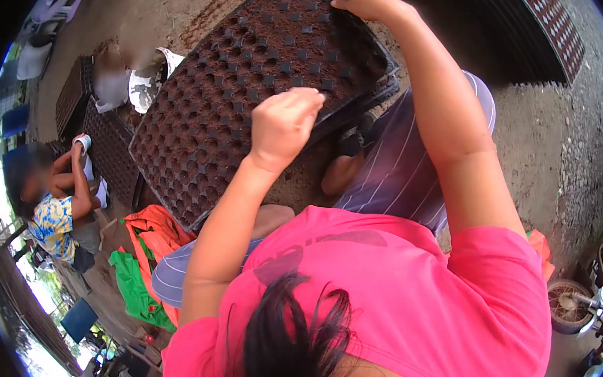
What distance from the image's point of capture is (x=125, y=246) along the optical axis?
1107 millimetres

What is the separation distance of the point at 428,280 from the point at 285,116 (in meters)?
0.228

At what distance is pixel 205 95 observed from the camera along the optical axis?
0.361 m

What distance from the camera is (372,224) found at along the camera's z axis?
324mm

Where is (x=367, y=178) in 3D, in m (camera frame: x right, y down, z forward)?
(0.110, -0.017, 0.354)

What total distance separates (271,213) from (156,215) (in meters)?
0.583

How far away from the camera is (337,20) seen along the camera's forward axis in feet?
0.929

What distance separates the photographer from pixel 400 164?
30.3 cm

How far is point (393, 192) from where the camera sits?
31.9cm

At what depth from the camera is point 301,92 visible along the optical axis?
0.264m

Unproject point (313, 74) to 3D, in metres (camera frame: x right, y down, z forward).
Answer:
(0.017, -0.186, 0.322)

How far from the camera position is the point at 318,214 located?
1.266 feet

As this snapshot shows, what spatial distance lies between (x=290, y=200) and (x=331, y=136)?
0.246 meters

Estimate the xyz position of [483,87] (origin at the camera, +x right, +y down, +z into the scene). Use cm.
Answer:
(26.6, -15.4, 21.6)

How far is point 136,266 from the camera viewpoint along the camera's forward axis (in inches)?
40.11

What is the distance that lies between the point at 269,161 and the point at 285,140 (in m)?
0.036

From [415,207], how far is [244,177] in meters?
0.258

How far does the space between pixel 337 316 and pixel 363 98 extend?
376 millimetres
